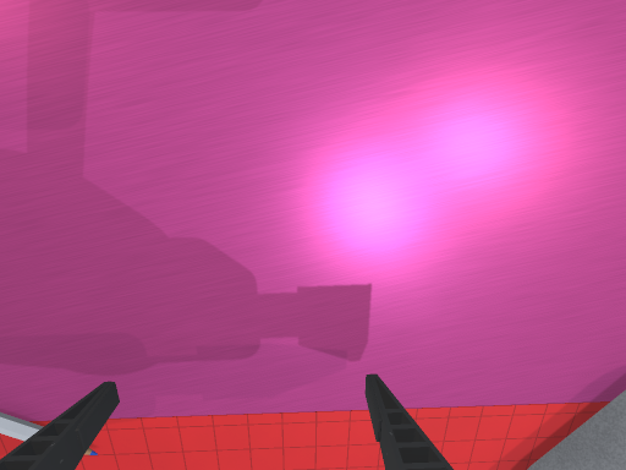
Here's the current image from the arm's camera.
Looking at this wrist-camera photo, should the end effector go up or down to be pointed right at the point at (324, 220)?

up

State the lateral offset of the point at (324, 220) with respect to the gripper tips.

right: 3.7 cm

Robot self-check: advance 0.83 cm in gripper direction; still short of the point at (400, 389)?

yes

I need the offset from my fingertips to the point at (405, 10) along my own left/right, up/down and forward/back axes.

right: 6.4 cm, up: 14.9 cm, forward: 1.2 cm

Is the point at (400, 389) further left than the gripper is?

no

Along the gripper's pointing direction, how far is the fingertip plane from the point at (324, 220)?

about 1.4 cm

